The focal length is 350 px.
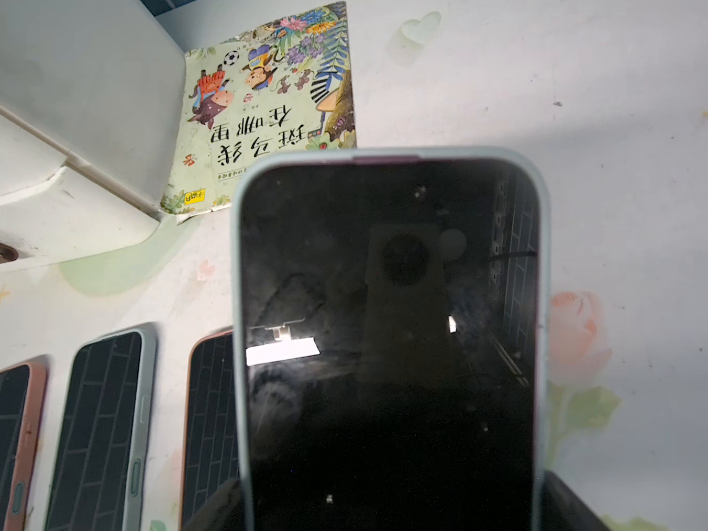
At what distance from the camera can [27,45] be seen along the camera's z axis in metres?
0.246

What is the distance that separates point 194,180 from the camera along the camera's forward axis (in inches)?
12.72

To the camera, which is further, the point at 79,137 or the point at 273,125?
the point at 273,125

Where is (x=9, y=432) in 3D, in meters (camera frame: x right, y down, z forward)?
(-0.269, 0.123, 0.290)

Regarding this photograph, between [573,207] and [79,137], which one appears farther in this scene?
[79,137]

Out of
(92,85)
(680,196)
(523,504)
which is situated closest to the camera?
(523,504)

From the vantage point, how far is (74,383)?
28.3 centimetres

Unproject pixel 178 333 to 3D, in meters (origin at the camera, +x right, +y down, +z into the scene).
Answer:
(-0.134, 0.050, 0.280)

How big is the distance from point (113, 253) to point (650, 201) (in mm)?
418

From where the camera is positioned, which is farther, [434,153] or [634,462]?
[634,462]

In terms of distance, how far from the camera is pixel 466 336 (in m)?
0.076

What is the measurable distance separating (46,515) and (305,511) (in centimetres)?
28.3

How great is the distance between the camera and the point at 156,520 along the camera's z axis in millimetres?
230

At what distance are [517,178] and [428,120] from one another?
21.1 centimetres

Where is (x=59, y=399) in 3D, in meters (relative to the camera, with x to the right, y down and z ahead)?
(-0.239, 0.103, 0.302)

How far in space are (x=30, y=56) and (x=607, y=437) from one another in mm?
392

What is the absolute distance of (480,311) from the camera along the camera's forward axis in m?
0.077

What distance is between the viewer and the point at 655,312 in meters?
0.170

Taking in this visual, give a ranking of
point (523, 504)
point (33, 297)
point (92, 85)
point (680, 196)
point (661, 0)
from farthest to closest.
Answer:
point (33, 297) > point (92, 85) > point (661, 0) > point (680, 196) > point (523, 504)

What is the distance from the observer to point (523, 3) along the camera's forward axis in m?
0.278

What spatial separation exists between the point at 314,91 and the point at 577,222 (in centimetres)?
23.6

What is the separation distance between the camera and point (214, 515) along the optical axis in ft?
0.256
